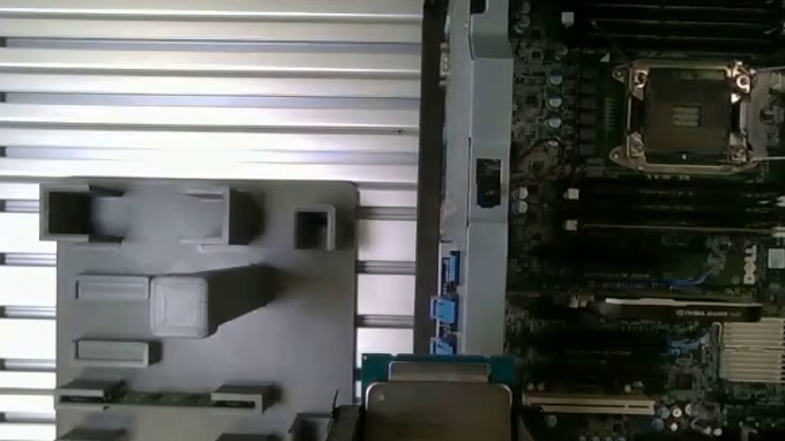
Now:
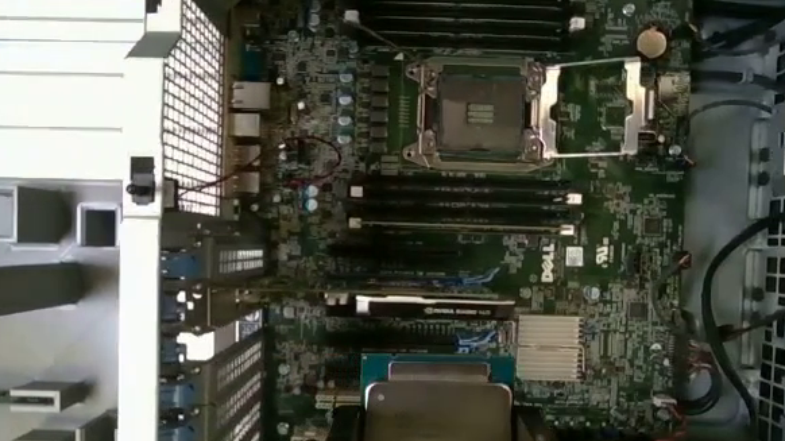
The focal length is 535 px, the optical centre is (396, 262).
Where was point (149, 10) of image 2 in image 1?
[473, 10]
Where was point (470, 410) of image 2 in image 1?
moved
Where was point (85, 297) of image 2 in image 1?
[275, 300]
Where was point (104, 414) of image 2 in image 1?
[298, 418]
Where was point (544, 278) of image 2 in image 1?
[746, 280]
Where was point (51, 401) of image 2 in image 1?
[253, 404]
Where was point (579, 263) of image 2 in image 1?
[781, 265]
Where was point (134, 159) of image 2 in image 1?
[480, 161]
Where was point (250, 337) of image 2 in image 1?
hidden
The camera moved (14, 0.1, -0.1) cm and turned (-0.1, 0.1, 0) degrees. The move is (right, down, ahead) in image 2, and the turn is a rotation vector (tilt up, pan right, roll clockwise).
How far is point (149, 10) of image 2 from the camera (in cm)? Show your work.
In image 1: (473, 10)
Lens distortion: small
Without the rotation = (473, 10) rotated by (0.1, -0.1, 0) degrees = (472, 9)
Parallax in x = 472 - 149 = 323 px
Pixels from centre = 472 - 396 = 76 px
Depth = (focal length × move right - pixels from centre × move ahead) / parallax = (535 × 14 - 76 × (-0.1)) / 323 = (7490 - (-7.6)) / 323 = 7497.6 / 323 = 23.2 cm
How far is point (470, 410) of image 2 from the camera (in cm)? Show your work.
In image 1: it moved, so can't triangulate
Estimated depth ≈ 15.5 cm
